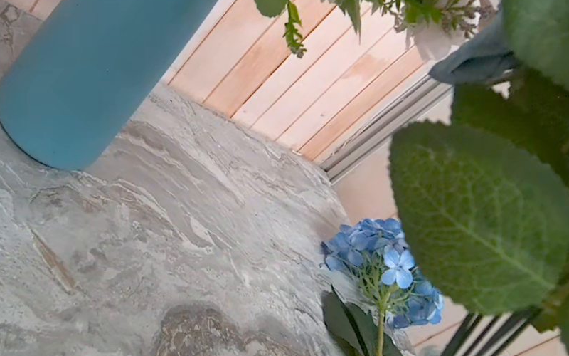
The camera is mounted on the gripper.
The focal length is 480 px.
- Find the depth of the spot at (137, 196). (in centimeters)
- ~43.5 centimeters
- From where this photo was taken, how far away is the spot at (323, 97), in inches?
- ~33.0 inches
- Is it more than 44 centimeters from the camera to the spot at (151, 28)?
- no
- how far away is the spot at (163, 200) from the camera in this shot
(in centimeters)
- ~46.4 centimeters
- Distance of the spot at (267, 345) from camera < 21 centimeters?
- no
